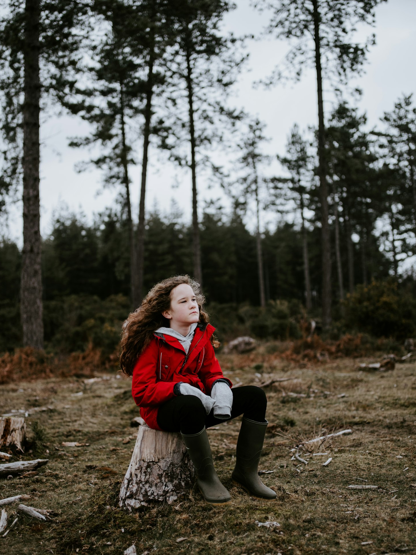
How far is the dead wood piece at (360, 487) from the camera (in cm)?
295.7
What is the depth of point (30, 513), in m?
2.867
